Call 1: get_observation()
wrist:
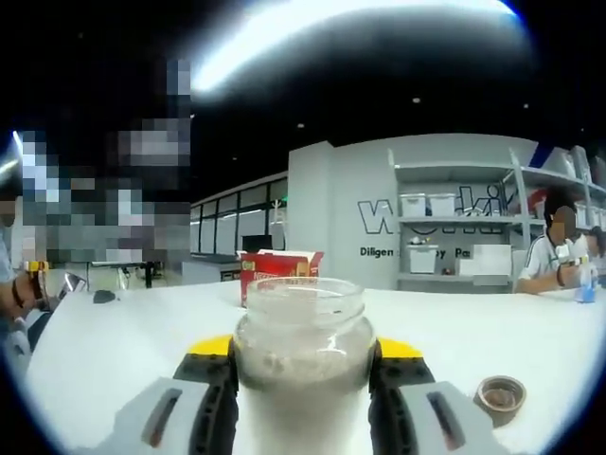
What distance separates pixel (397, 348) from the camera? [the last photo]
0.3 feet.
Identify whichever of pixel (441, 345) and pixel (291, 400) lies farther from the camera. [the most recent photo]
Pixel (441, 345).
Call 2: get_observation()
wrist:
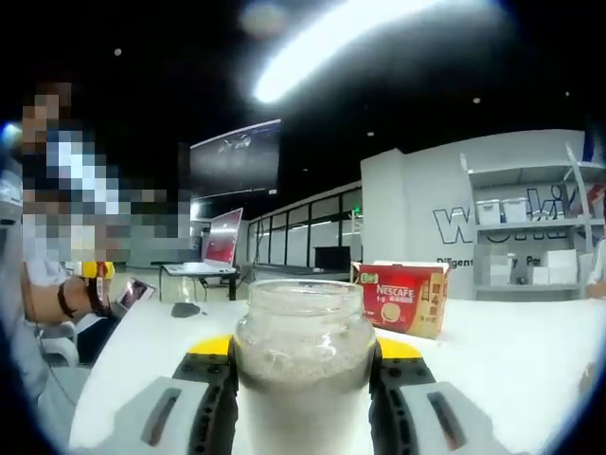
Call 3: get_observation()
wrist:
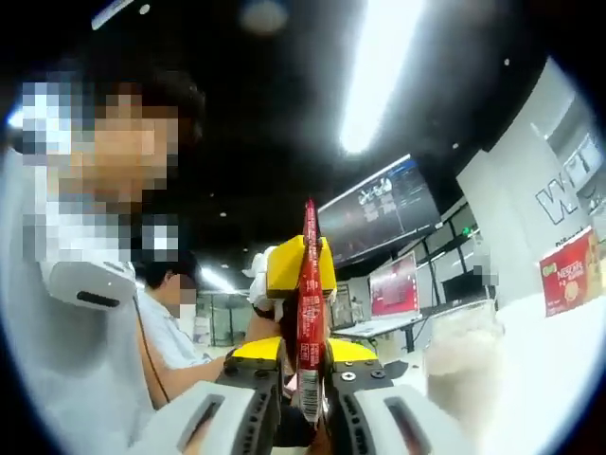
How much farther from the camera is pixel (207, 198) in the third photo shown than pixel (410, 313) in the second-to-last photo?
7.7 feet.
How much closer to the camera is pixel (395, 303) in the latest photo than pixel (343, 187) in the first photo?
6.6 feet.
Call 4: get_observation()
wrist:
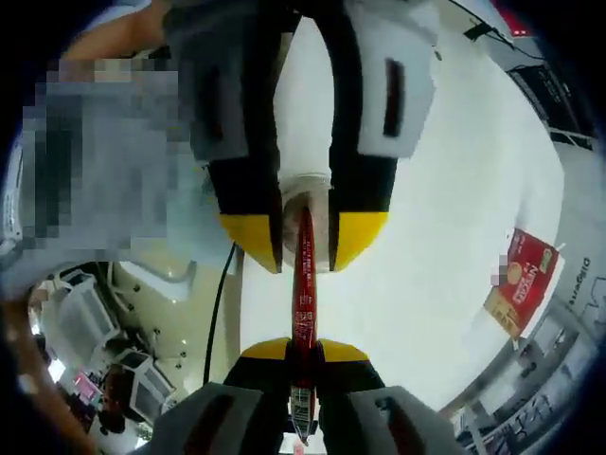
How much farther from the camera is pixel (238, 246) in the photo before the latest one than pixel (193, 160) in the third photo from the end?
11.1 feet.
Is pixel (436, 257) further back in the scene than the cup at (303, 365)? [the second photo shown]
Yes.
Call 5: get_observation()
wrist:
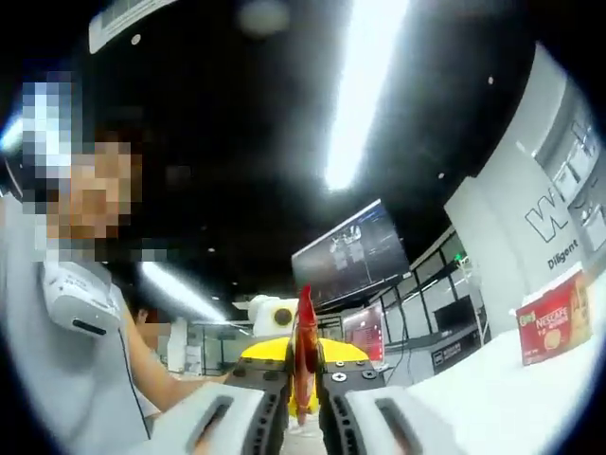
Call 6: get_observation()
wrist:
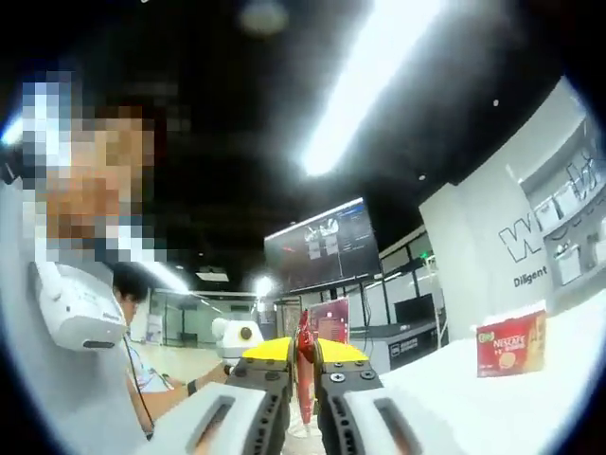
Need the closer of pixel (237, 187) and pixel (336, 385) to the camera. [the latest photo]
Pixel (336, 385).
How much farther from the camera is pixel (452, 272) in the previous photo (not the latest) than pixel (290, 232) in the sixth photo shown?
6.7 feet.
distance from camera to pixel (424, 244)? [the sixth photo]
11.3 feet.
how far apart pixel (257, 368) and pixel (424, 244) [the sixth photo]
13.5 feet.
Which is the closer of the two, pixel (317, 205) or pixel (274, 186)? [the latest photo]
Pixel (274, 186).
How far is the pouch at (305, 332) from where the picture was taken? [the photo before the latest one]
0.3 feet.
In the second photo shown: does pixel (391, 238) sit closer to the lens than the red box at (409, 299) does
No.
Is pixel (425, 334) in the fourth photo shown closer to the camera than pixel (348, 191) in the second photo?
Yes.
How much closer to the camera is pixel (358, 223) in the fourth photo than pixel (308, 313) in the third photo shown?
0.1 feet.
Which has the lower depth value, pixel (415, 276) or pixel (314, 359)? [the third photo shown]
Pixel (314, 359).
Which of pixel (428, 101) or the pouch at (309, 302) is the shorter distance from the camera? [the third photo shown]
The pouch at (309, 302).
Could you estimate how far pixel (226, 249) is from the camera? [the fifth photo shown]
10.6 feet.
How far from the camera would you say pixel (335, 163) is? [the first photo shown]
9.3 feet.
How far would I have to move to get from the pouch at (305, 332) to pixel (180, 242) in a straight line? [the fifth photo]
11.5 feet.
